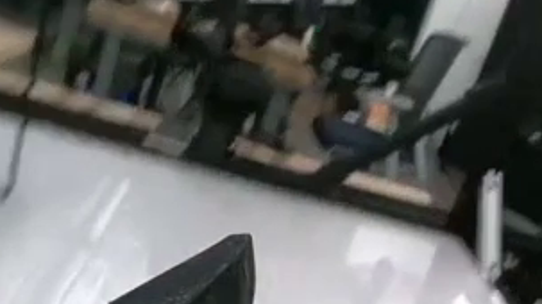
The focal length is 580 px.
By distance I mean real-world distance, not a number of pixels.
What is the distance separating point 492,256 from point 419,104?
5.441 ft

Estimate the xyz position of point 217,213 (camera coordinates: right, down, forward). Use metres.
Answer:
(-0.054, 0.067, 0.641)

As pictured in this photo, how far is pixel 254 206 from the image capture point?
2.257 feet

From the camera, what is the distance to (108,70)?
2.03 meters

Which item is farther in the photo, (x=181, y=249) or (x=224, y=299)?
(x=181, y=249)

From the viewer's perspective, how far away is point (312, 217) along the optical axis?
70.6cm

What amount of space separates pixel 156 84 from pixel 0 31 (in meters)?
2.22

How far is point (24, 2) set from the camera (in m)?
3.54

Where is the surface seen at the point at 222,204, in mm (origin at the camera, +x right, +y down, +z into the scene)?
(-51, 59, 666)

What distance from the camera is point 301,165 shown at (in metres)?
0.80

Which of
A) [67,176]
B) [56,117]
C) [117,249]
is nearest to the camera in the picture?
[117,249]

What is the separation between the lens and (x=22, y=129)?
2.320 feet

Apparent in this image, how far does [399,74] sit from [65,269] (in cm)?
181.3

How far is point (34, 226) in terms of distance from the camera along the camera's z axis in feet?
1.68

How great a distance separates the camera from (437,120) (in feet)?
2.45

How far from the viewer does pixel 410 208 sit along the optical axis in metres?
0.79

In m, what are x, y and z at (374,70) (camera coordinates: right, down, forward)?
(0.411, -0.319, 2.247)

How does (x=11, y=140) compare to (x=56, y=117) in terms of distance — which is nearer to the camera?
(x=11, y=140)

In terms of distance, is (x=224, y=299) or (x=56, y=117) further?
(x=56, y=117)

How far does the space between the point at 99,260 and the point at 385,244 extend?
0.34m

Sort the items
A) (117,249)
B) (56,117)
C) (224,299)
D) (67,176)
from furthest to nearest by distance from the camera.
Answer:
(56,117) → (67,176) → (117,249) → (224,299)

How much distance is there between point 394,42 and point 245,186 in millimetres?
1504

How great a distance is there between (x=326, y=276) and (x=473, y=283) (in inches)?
7.93
